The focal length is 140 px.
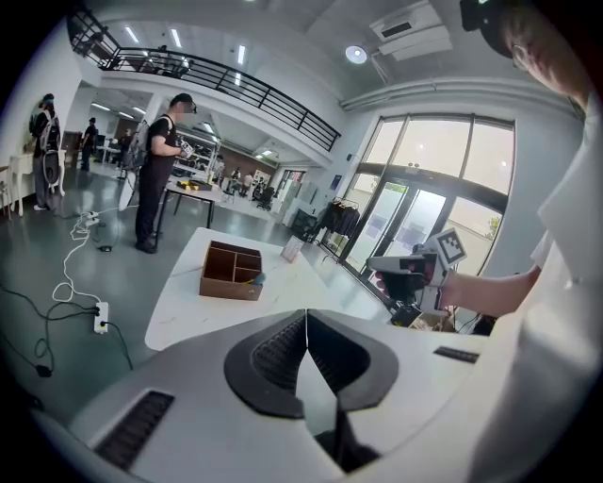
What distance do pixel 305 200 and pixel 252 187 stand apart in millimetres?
2136

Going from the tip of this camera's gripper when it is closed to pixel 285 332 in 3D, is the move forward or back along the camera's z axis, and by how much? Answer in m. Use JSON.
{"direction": "back", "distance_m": 0.032}

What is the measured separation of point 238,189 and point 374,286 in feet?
17.218

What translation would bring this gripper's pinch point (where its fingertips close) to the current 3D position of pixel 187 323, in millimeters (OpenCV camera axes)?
(-301, 155, 160)

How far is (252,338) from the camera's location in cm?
6.4

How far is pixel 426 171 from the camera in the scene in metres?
2.174

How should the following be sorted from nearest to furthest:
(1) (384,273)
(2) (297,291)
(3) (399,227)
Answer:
(1) (384,273) < (2) (297,291) < (3) (399,227)

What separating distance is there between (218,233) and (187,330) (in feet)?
2.013

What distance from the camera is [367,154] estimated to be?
3.552 metres

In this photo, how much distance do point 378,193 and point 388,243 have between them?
1253 mm

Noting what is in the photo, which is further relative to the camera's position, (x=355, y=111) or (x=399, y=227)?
(x=355, y=111)

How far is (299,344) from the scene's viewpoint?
0.092 meters

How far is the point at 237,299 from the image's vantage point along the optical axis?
429 millimetres

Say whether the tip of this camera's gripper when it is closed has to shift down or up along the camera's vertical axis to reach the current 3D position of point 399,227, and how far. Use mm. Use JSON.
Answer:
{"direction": "up", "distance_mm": 313}

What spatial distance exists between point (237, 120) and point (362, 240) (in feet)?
14.256

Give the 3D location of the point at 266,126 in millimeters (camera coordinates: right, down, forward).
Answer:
(-982, -3002, 3113)

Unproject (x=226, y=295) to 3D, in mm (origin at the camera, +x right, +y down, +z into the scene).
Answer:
(-244, 175, 404)

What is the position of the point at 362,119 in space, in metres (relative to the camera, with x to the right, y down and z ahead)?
(1.830, -3.780, 3.458)

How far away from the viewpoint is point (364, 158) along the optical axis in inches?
141.77

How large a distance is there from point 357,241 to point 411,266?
3347mm

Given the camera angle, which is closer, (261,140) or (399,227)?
(399,227)

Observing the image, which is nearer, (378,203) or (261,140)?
(378,203)

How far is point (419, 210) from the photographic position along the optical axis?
7.528 ft

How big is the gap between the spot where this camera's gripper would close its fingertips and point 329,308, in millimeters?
538

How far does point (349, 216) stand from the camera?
10.445 ft

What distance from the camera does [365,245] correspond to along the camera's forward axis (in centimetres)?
316.9

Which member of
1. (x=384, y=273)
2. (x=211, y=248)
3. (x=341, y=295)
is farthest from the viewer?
(x=341, y=295)
